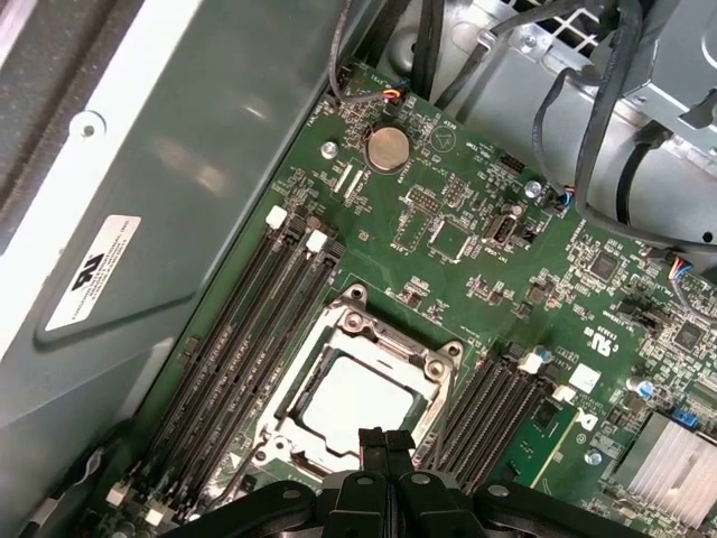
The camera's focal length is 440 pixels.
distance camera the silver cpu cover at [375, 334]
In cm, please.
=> Close to 21.3 cm.
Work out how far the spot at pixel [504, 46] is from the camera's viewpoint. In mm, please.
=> It's roughly 225 mm from the lens.
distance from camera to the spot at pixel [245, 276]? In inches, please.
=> 8.3 in from the camera.
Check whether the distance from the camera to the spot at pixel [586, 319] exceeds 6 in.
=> yep
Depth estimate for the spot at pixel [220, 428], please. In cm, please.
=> Approximately 21.7 cm.
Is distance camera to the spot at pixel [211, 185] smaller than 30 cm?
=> yep
